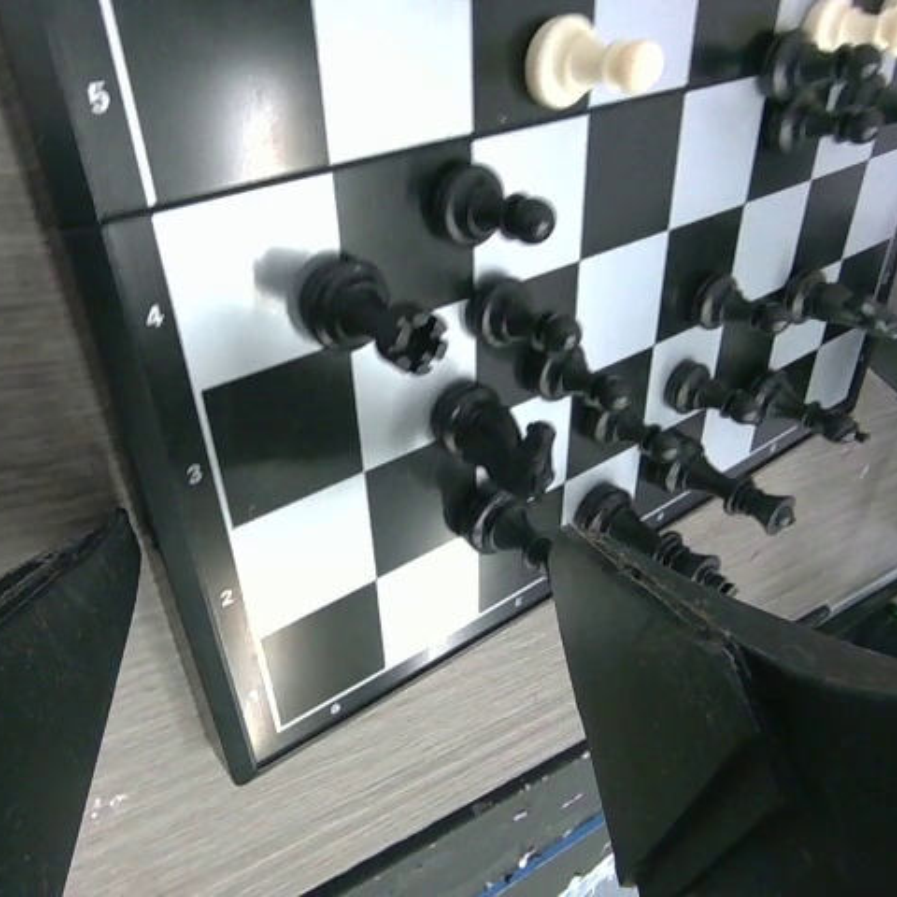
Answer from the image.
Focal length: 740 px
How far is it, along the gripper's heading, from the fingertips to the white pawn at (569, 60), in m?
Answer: 0.061 metres
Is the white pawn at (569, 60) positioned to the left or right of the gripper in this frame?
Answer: right
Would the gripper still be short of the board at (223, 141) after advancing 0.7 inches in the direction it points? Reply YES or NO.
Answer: YES
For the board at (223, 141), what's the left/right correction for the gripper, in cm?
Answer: left: 1.8 centimetres
